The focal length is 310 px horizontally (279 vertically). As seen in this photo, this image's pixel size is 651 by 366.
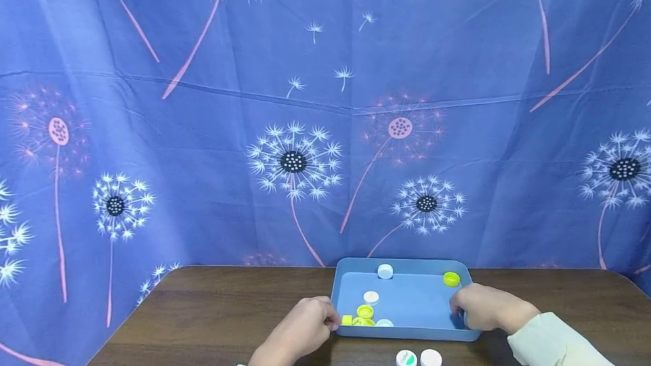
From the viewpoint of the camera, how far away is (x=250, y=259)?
73.3 centimetres

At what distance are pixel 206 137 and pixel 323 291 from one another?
40.9cm

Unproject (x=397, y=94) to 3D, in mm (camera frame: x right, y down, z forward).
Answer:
(121, -164, 522)

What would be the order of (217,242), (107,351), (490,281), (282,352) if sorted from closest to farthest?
(282,352) → (107,351) → (490,281) → (217,242)

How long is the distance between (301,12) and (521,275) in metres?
0.700

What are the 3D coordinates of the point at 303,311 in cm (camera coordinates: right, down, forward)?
(-3.1, 20.9, 46.1)

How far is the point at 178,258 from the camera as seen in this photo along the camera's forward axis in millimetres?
758

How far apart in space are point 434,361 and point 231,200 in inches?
19.13

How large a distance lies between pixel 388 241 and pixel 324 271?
6.40 inches

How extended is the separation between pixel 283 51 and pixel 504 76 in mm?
358

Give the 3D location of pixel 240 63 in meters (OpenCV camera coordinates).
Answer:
(-0.138, -0.218, 0.536)

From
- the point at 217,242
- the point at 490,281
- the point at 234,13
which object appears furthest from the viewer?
the point at 217,242

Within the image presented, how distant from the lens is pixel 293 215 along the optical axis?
0.666 m

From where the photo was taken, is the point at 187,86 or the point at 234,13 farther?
the point at 187,86

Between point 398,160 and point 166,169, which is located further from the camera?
point 166,169

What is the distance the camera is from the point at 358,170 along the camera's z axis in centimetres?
59.5

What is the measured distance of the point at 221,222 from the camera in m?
0.689

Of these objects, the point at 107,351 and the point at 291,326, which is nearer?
the point at 291,326

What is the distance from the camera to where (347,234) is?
0.675m

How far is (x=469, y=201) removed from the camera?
59.8 cm

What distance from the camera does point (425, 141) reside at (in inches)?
21.78

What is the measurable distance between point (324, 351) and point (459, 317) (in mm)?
249

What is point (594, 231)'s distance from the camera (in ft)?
2.021
